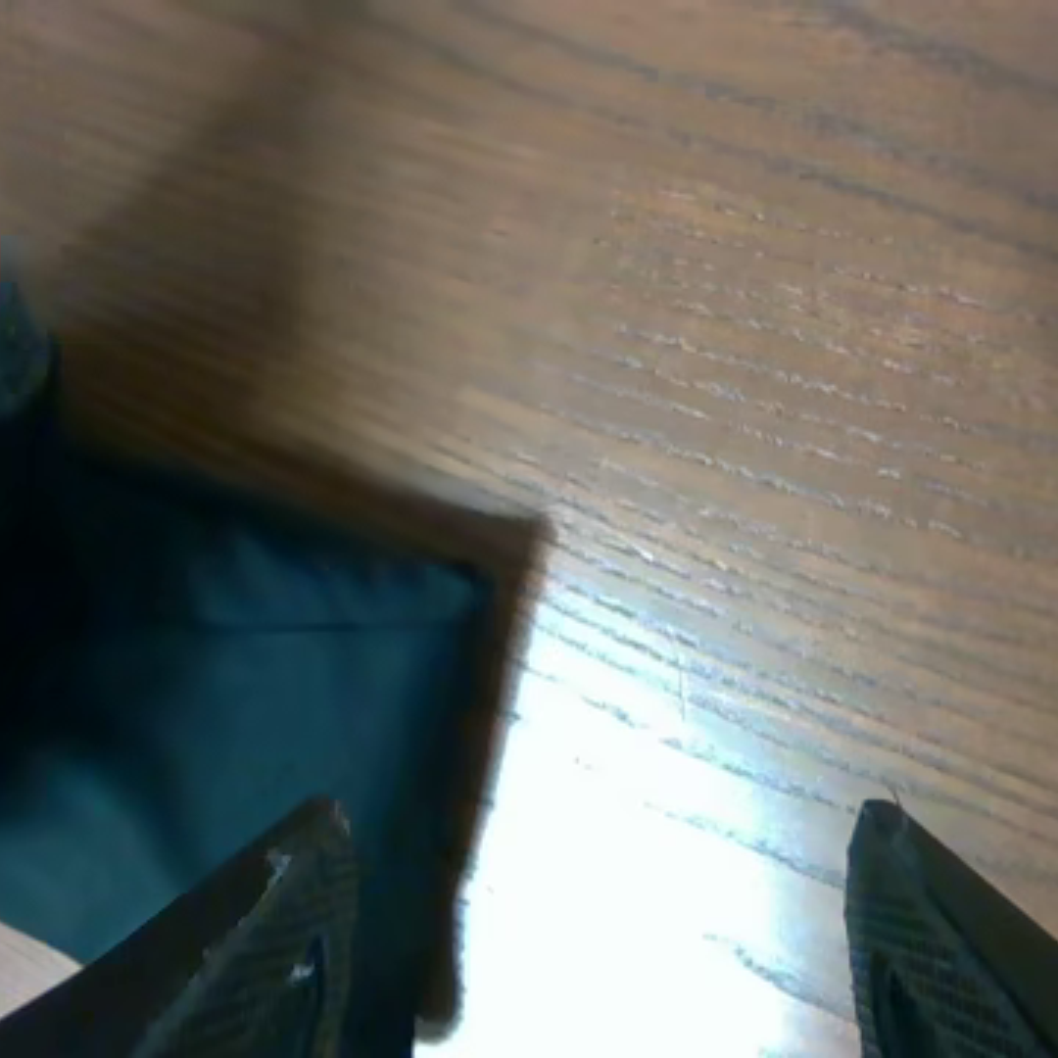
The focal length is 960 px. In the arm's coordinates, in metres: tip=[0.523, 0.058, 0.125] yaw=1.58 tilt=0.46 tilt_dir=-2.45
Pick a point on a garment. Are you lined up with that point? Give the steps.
Garment: at (39, 659)
Where the gripper would land: (775, 637)
Error right in the picture ~ -0.216 m
Error up in the picture ~ -0.020 m
Picture right, in the arm's axes = (cos(yaw), sin(yaw)) = (cos(1.58), sin(1.58)) = (-0.009, 1.000)
Picture up, in the arm's axes = (-sin(yaw), cos(yaw)) = (-1.000, -0.009)
Move = error right * picture right + error up * picture up = -0.216 * (-0.009, 1.000) + (-0.020) * (-1.000, -0.009) = (0.022, -0.216) m
Target = tip + move = (0.523, 0.058) + (0.022, -0.216) = (0.545, -0.158) m
Length of the move = sqrt(0.022**2 + (-0.216)**2) = 0.217 m
Lined up (within 0.02 m)? 0.217 >= 0.02, so no
